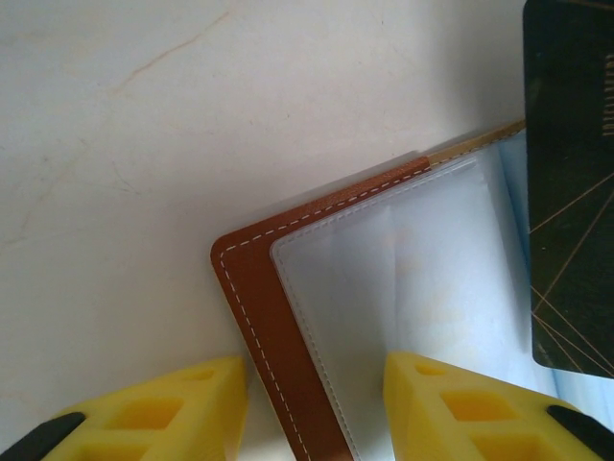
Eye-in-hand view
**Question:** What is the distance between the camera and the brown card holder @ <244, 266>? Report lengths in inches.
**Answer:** Depth: 3 inches.

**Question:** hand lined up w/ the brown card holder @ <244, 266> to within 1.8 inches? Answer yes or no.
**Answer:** yes

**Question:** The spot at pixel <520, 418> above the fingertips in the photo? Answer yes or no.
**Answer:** No.

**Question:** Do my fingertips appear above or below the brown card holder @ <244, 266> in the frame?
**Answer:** The fingertips appear below the brown card holder @ <244, 266> in the frame.

